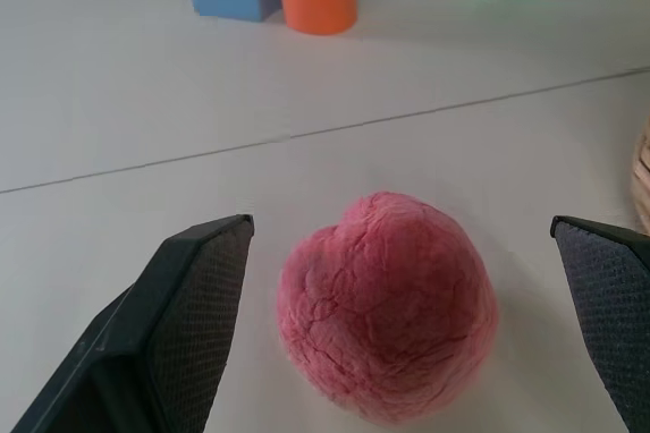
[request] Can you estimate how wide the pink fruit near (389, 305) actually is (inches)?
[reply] 2.3 in
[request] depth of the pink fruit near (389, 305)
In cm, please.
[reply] 10.9 cm
